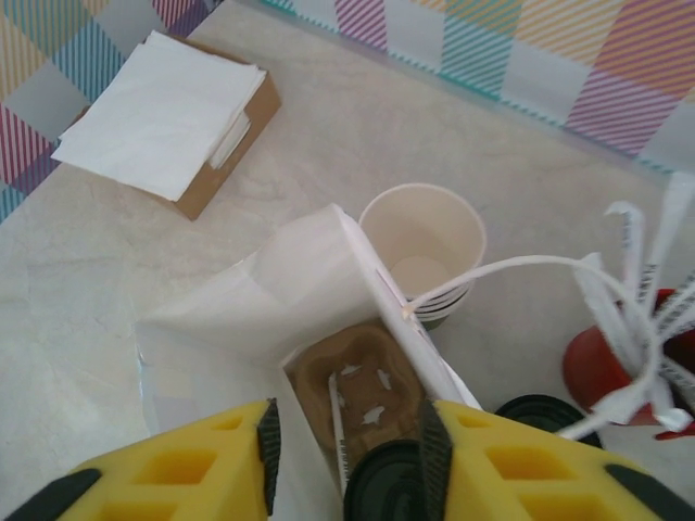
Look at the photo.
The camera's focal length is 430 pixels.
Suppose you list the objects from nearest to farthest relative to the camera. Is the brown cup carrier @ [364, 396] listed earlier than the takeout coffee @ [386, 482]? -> No.
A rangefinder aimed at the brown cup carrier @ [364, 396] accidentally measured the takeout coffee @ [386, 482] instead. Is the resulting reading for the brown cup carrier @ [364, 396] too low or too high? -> Too low.
